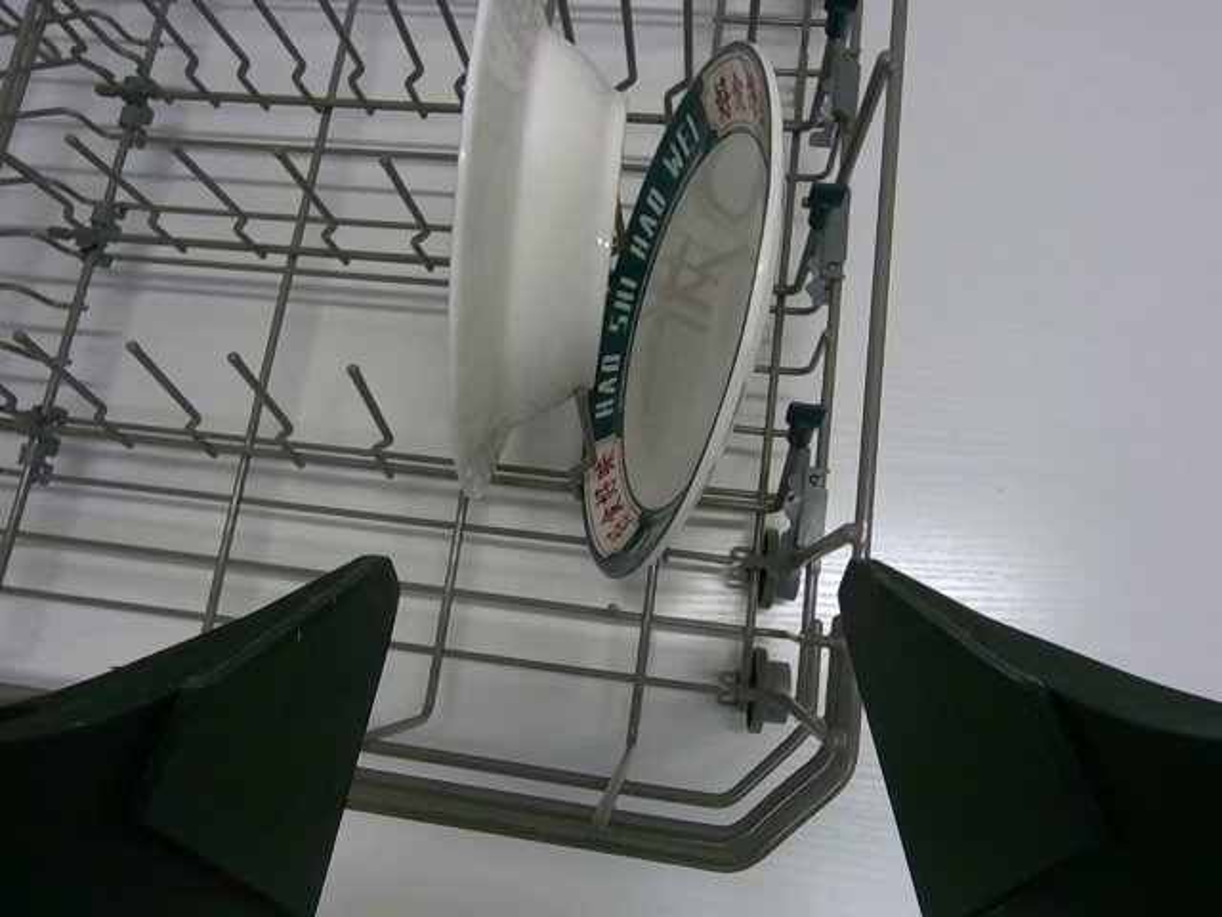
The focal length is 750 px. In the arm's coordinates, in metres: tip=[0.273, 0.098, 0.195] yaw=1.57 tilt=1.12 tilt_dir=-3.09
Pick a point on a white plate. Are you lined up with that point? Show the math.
White plate: at (526, 230)
Where the gripper would land if lowered vertically: (667, 630)
Gap right in the picture ~ -0.026 m
Gap up in the picture ~ 0.098 m
Picture right, in the arm's axes = (cos(yaw), sin(yaw)) = (cos(1.57), sin(1.57)) = (0.001, 1.000)
Picture up, in the arm's axes = (-sin(yaw), cos(yaw)) = (-1.000, 0.001)
Move = gap right * picture right + gap up * picture up = -0.026 * (0.001, 1.000) + 0.098 * (-1.000, 0.001) = (-0.098, -0.026) m
Target = tip + move = (0.273, 0.098) + (-0.098, -0.026) = (0.175, 0.072) m
Distance to move = sqrt((-0.098)**2 + (-0.026)**2) = 0.101 m
Lined up (within 0.02 m)? 0.101 >= 0.02, so no
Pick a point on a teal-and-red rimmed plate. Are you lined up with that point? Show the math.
Teal-and-red rimmed plate: at (697, 325)
Where the gripper would land if lowered vertically: (667, 630)
Gap right in the picture ~ 0.019 m
Gap up in the picture ~ 0.091 m
Picture right, in the arm's axes = (cos(yaw), sin(yaw)) = (cos(1.57), sin(1.57)) = (0.001, 1.000)
Picture up, in the arm's axes = (-sin(yaw), cos(yaw)) = (-1.000, 0.001)
Move = gap right * picture right + gap up * picture up = 0.019 * (0.001, 1.000) + 0.091 * (-1.000, 0.001) = (-0.091, 0.019) m
Target = tip + move = (0.273, 0.098) + (-0.091, 0.019) = (0.182, 0.117) m
Distance to move = sqrt((-0.091)**2 + 0.019**2) = 0.093 m
Lined up (within 0.02 m)? 0.093 >= 0.02, so no
